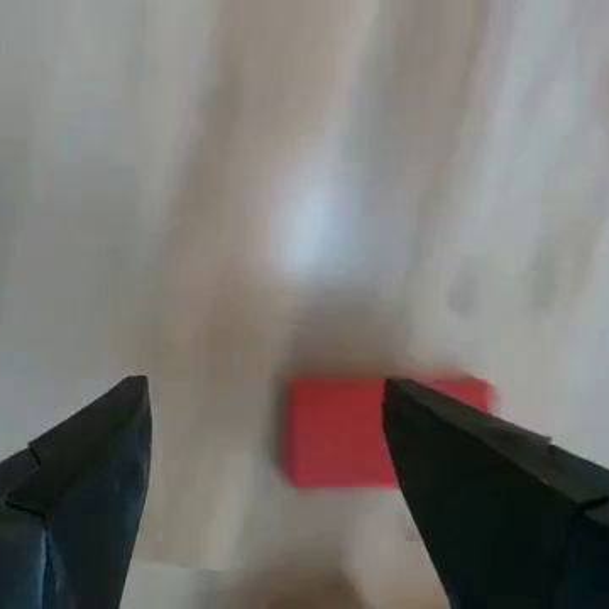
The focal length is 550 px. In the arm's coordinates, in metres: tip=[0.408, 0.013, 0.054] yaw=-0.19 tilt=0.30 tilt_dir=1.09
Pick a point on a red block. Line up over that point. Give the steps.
Red block: pixel (335, 437)
Spot straight below the gripper: (242, 355)
Offset right in the image ≈ 0.028 m
Offset up in the image ≈ -0.024 m
Image right, in the arm's axes = (cos(yaw), sin(yaw)) = (cos(-0.19), sin(-0.19)) = (0.982, -0.189)
Image up, in the arm's axes = (-sin(yaw), cos(yaw)) = (0.189, 0.982)
Move = offset right × image right + offset up × image up = 0.028 × (0.982, -0.189) + (-0.024) × (0.189, 0.982) = (0.023, -0.029) m
New position = tip + move = (0.408, 0.013) + (0.023, -0.029) = (0.431, -0.016) m
Distance to move = √(0.023² + (-0.029)²) = 0.037 m
Lined up to begin with (within 0.02 m)? 0.037 ≥ 0.02, so no
